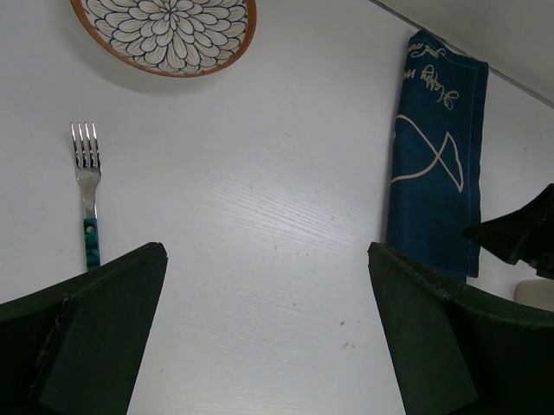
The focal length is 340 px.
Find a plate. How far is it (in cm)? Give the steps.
Location: (166, 38)
Opposite edges: (93, 38), (251, 38)
Apparent size = 251 - 93 = 158 px
Physical size ≈ 17.4 cm
Depth = focal length × physical size / apparent size = 340 × 17.4 / 158 = 37.4 cm
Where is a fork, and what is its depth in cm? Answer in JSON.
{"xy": [85, 146], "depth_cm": 35.7}
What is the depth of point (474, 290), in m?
0.09
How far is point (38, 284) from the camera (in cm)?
32.7
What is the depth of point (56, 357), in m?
0.08
